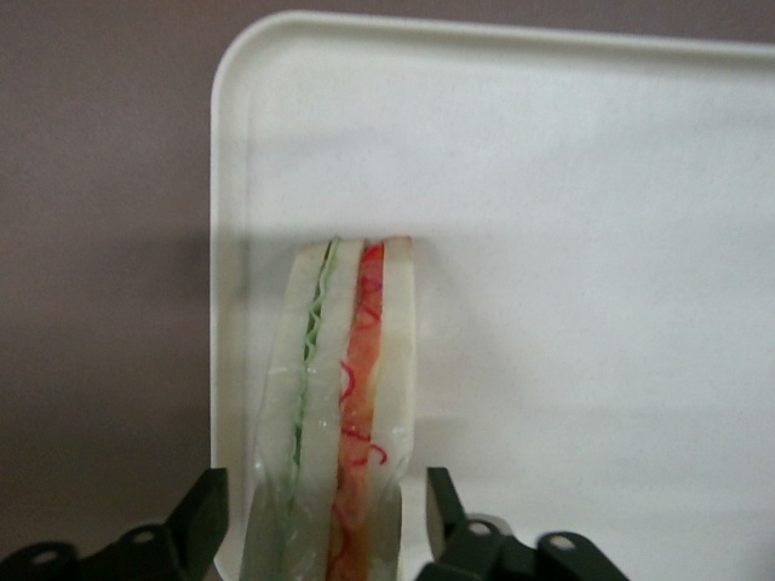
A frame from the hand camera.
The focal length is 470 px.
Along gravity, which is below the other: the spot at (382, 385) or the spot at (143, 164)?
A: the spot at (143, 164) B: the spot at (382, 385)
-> A
